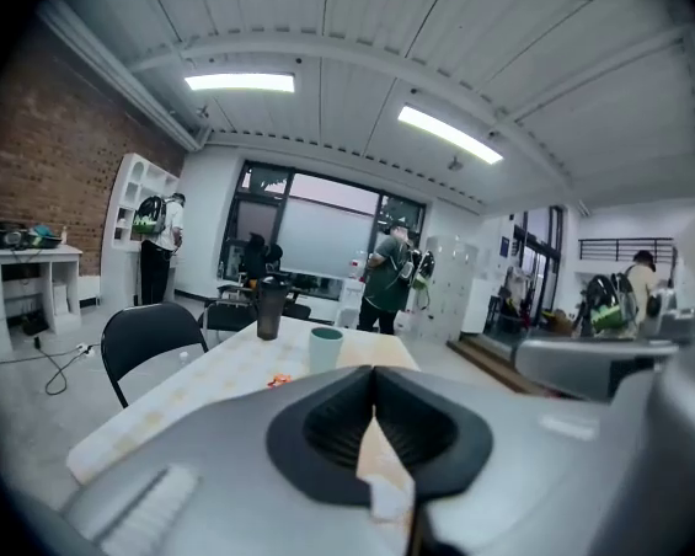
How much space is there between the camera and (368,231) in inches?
130.91

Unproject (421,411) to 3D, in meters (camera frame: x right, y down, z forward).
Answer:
(0.030, 0.058, 0.066)

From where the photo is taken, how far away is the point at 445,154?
83.18 inches

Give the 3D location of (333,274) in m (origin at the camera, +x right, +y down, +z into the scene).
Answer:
(-0.245, -0.055, 3.353)

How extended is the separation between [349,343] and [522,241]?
5601 millimetres

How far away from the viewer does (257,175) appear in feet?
9.900

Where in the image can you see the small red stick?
[278,379]

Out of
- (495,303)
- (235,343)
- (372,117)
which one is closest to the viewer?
(235,343)

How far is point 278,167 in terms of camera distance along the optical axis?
9.958 feet

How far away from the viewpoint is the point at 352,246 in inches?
130.93

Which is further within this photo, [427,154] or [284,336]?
[427,154]

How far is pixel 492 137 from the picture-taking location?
145.0 centimetres

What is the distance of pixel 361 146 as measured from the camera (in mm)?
2513

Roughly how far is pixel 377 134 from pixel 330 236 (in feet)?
5.926

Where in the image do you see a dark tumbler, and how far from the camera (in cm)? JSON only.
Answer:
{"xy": [270, 309], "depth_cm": 56.5}

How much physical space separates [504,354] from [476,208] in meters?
2.802

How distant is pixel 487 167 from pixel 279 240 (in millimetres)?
3561

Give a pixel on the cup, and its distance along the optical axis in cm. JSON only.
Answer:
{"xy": [326, 348], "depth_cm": 38.7}

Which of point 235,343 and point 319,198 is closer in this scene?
point 235,343

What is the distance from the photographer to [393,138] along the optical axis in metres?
2.129
